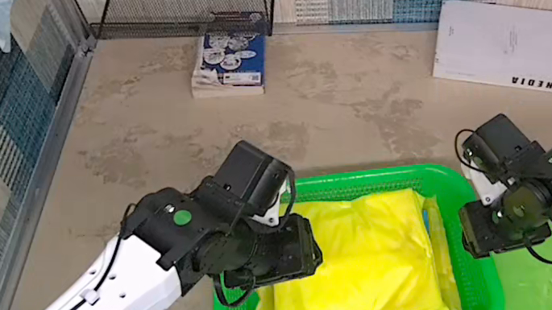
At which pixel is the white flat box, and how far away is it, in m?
(545, 51), 1.134 m
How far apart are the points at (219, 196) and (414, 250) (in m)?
0.37
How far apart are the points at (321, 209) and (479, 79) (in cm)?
41.4
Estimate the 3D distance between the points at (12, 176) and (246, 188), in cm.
63.6
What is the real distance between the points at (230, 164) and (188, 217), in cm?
8.1
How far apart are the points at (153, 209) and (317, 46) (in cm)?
70.6
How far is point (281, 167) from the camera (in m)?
0.61
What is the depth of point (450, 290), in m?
0.87
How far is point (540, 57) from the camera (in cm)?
113.5
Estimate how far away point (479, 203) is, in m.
0.78
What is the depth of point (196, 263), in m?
0.53
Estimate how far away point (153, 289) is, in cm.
48.0
